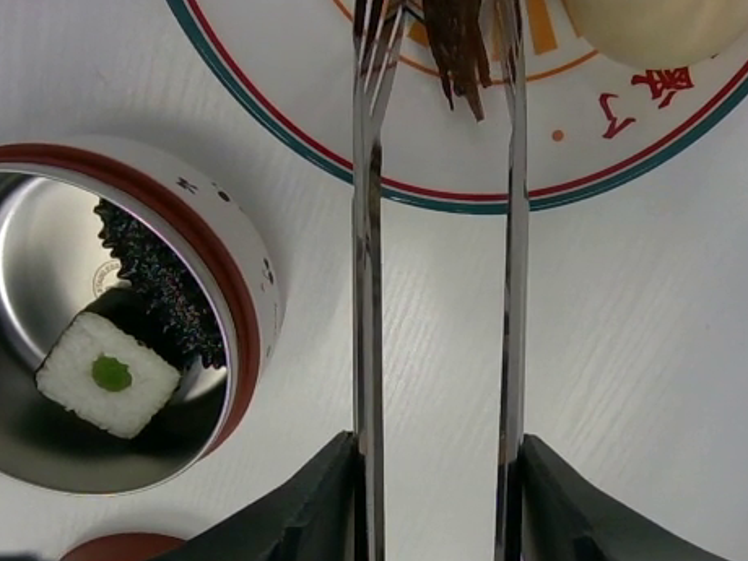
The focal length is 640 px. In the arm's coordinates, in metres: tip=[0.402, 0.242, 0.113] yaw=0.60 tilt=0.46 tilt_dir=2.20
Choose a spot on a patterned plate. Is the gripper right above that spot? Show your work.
Patterned plate: pixel (269, 25)
Going straight down, the gripper lands at: (442, 305)
Gap right in the image: about -0.052 m
Gap up in the image: about 0.095 m
Image right, in the arm's axes = (cos(yaw), sin(yaw)) = (cos(0.60), sin(0.60)) = (0.825, 0.565)
Image up, in the arm's axes = (-sin(yaw), cos(yaw)) = (-0.565, 0.825)
Move = gap right * image right + gap up * image up = -0.052 * (0.825, 0.565) + 0.095 * (-0.565, 0.825) = (-0.097, 0.049) m
Goal = tip + move = (0.402, 0.242) + (-0.097, 0.049) = (0.305, 0.291) m
Distance to move = sqrt((-0.097)^2 + 0.049^2) = 0.109 m
Lined up (within 0.02 m)? 0.109 >= 0.02, so no
